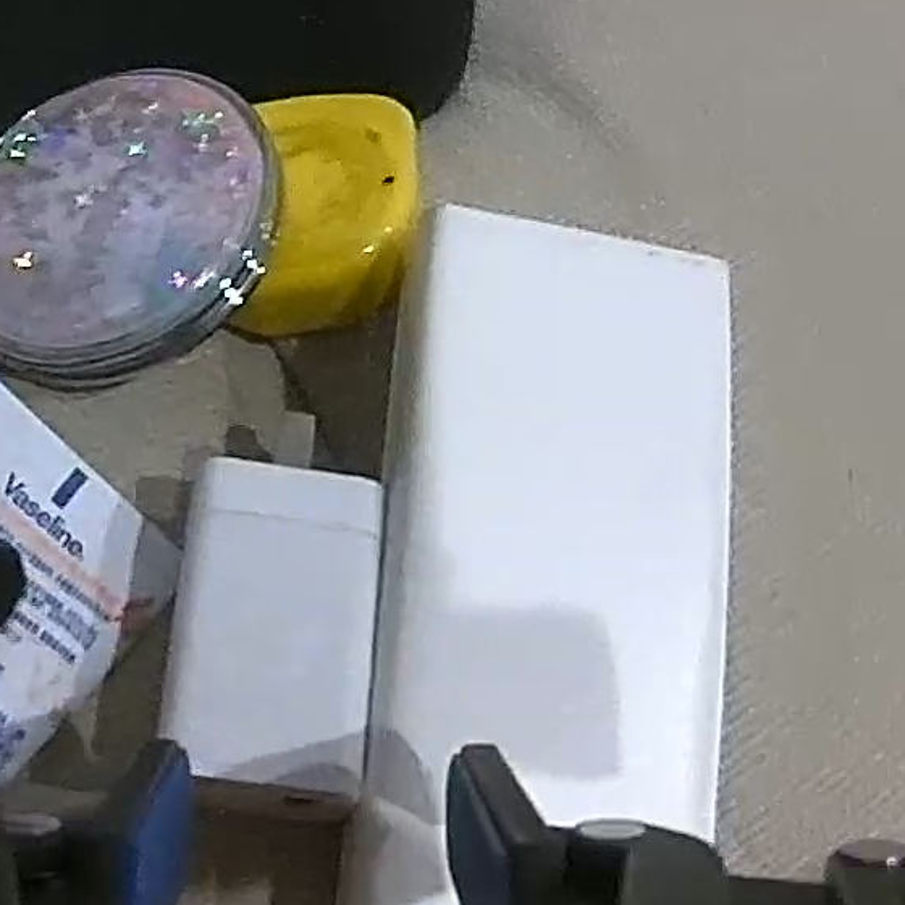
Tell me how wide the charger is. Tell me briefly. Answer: My estimate is 3.3 cm.
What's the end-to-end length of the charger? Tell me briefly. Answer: 5.3 cm end to end.
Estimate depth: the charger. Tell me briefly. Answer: 19.2 cm.
